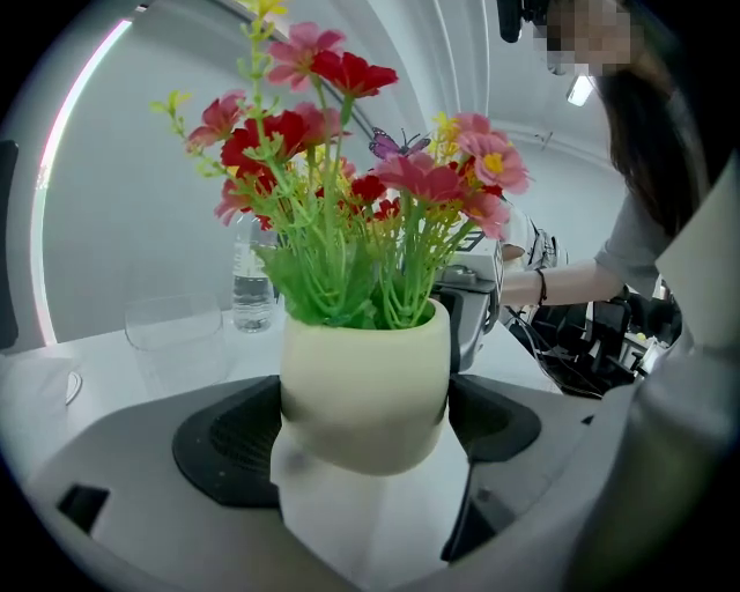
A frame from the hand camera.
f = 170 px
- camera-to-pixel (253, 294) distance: 22.5 cm
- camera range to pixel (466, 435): 7.5 cm
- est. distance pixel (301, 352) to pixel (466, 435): 10.2 cm
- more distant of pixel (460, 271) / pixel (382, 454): Pixel (460, 271)
